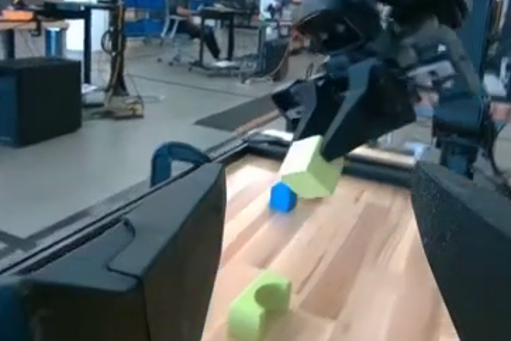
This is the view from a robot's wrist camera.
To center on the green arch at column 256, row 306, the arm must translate left.
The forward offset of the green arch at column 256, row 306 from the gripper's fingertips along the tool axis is 0.205 m.
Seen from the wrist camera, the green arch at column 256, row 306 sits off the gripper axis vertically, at 0.234 m down.
